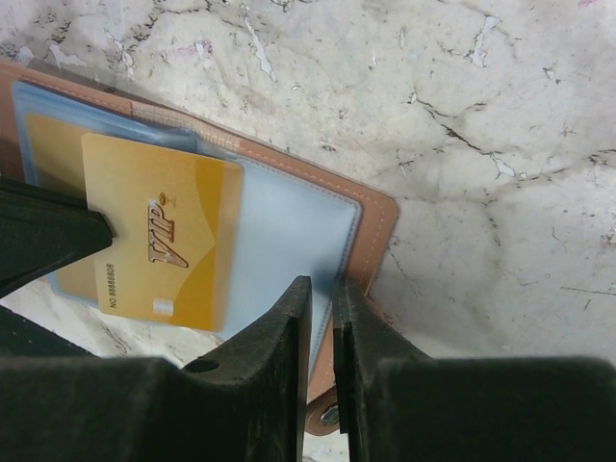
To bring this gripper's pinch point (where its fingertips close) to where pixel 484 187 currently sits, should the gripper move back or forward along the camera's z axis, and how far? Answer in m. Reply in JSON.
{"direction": "back", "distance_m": 0.031}

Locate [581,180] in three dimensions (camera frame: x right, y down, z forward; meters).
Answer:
(0.073, -0.014, 0.105)

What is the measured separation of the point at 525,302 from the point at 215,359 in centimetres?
9.9

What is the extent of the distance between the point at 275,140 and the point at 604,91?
0.10m

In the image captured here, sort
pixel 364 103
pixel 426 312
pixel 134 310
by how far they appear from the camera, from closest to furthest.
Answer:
1. pixel 364 103
2. pixel 426 312
3. pixel 134 310

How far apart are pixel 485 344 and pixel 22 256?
165mm

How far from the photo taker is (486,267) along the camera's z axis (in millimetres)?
128

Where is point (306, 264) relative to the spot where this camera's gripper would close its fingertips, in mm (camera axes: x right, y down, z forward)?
(-6, -7, 6)

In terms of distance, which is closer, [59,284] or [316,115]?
[316,115]

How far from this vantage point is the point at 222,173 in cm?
14.9

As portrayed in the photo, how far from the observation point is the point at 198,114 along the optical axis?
0.15 meters

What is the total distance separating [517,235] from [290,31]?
91 mm

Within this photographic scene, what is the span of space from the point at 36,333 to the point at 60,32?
8.08 inches

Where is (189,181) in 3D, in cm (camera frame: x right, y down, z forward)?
(-4.2, -1.8, 15.3)

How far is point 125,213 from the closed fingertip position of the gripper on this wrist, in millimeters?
80

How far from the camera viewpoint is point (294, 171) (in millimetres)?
143

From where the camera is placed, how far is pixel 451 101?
0.368ft

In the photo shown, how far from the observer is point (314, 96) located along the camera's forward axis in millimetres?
130

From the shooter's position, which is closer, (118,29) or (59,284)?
(118,29)

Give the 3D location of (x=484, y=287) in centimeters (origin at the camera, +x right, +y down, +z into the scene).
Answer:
(5.8, 1.8, 13.1)

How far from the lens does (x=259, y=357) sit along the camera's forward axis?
0.08 metres

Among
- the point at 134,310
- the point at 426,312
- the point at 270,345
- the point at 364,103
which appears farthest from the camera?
the point at 134,310

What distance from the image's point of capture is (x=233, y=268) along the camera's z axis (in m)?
0.17

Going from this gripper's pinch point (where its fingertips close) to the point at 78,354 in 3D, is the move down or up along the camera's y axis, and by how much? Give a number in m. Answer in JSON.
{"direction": "down", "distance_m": 0.059}

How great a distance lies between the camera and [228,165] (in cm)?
14.8

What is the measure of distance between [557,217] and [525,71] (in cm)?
4.1
